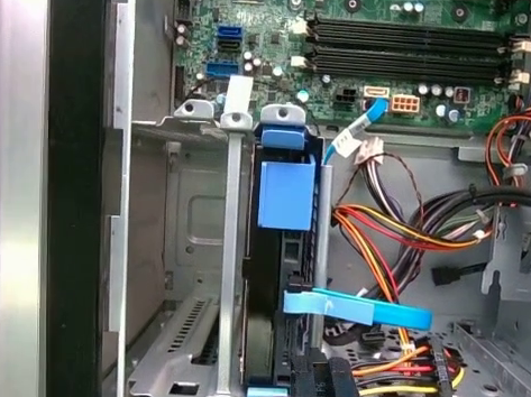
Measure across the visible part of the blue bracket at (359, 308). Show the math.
Real size ≈ 5.9 cm
Opposite edges: (284, 298), (431, 319)
Apparent size = √((431 − 284)² + (319 − 298)²) = 148 px
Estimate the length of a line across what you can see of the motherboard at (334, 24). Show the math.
Real size ≈ 23.6 cm
Opposite edges: (175, 14), (525, 36)
Apparent size = √((525 − 175)² + (36 − 14)²) = 351 px
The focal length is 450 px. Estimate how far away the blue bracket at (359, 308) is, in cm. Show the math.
Depth = focal length × real size / apparent size = 450 × 5.9 / 148 = 17.9 cm
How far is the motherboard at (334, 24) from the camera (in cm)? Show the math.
Depth = focal length × real size / apparent size = 450 × 23.6 / 351 = 30.3 cm
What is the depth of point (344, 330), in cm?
27.3
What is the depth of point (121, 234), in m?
0.163
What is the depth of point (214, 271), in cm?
33.2
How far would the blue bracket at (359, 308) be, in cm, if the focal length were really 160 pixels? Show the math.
Depth = focal length × real size / apparent size = 160 × 5.9 / 148 = 6.4 cm
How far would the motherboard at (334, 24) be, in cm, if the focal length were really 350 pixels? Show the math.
Depth = focal length × real size / apparent size = 350 × 23.6 / 351 = 23.5 cm
